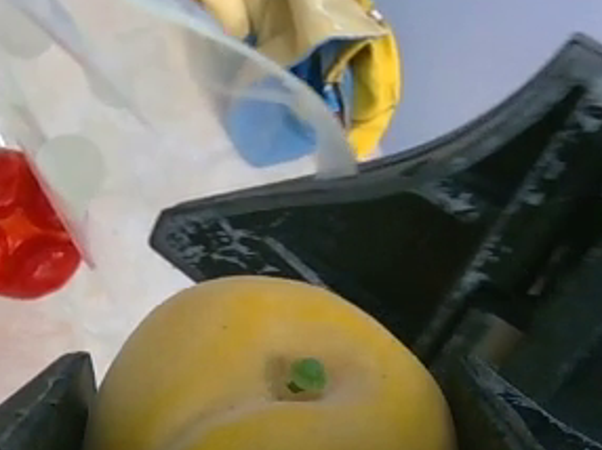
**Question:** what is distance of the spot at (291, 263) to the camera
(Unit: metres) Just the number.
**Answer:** 0.205

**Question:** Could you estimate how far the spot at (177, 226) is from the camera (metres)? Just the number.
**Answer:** 0.214

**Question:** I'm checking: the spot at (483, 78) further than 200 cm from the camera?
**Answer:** No

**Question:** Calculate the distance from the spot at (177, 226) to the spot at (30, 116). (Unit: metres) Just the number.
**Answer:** 0.263

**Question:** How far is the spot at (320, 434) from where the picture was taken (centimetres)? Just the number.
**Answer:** 11.1

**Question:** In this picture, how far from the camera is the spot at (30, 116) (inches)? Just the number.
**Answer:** 17.5

